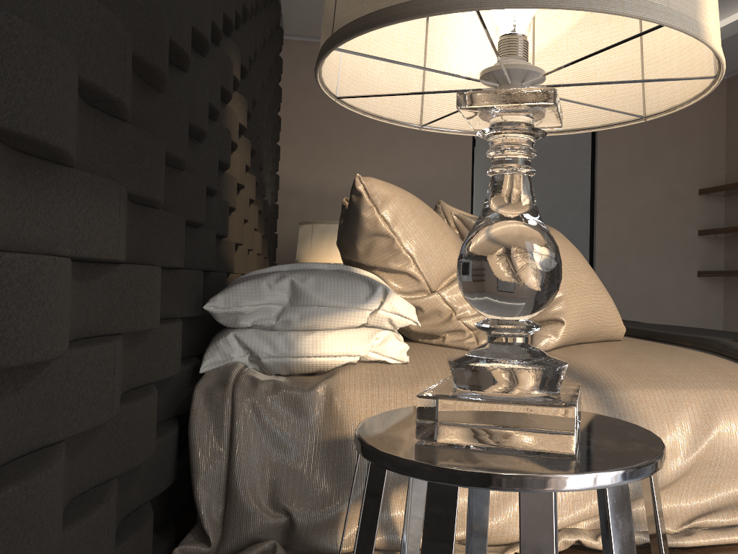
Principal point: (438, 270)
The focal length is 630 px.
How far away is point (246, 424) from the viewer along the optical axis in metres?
1.18

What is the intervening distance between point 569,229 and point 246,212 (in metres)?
3.12

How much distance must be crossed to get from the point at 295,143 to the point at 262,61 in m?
1.63

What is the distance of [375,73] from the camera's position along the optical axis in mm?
893

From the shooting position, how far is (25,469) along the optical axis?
1.93 feet

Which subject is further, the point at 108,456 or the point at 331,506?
the point at 331,506

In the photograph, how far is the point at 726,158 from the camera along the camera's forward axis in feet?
16.7

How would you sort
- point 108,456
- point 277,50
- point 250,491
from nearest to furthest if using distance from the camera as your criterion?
point 108,456
point 250,491
point 277,50

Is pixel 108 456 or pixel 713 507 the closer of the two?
pixel 108 456

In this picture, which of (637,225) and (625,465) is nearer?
(625,465)

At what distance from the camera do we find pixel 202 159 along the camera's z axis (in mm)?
1484

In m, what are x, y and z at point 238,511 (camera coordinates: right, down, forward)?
(-0.35, 0.42, 1.10)

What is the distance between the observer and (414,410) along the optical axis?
0.87 meters

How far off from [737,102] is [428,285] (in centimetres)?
437

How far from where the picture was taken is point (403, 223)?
160 centimetres

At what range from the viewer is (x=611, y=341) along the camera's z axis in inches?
75.9

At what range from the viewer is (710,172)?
510 cm

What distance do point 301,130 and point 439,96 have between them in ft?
12.4

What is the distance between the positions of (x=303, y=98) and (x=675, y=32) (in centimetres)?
404

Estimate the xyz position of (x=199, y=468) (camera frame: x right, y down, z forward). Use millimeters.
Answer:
(-425, 350, 1123)

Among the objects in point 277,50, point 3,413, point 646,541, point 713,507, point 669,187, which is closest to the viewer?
point 3,413

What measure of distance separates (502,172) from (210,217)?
1.14 metres

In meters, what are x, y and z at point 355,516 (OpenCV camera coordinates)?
(-0.15, 0.45, 1.17)
